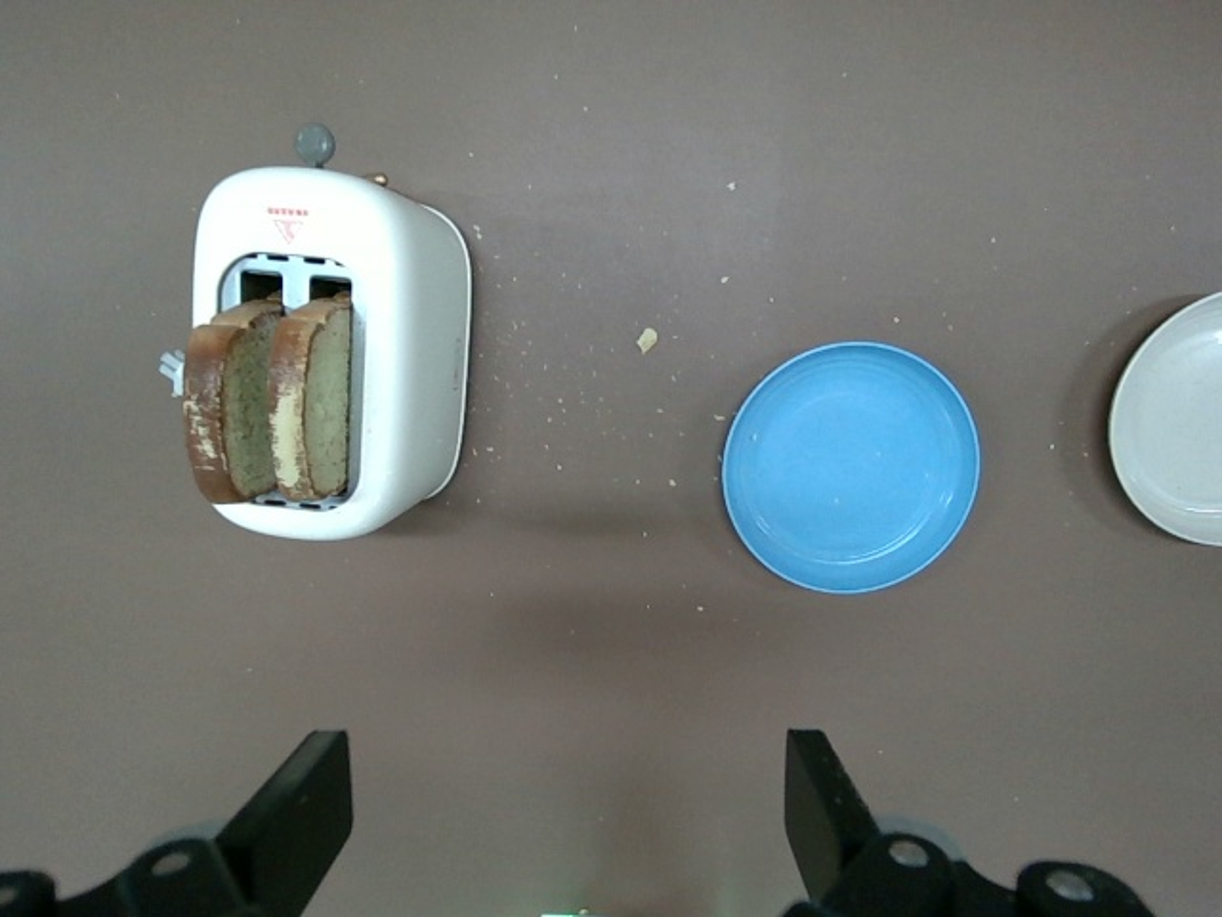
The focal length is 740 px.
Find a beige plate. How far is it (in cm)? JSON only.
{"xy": [1175, 423], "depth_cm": 56.5}
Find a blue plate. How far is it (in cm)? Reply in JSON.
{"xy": [854, 465], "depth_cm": 59.0}
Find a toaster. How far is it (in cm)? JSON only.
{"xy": [403, 344], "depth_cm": 44.0}
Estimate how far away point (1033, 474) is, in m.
0.589
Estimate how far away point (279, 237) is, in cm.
42.2
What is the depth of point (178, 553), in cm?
63.1
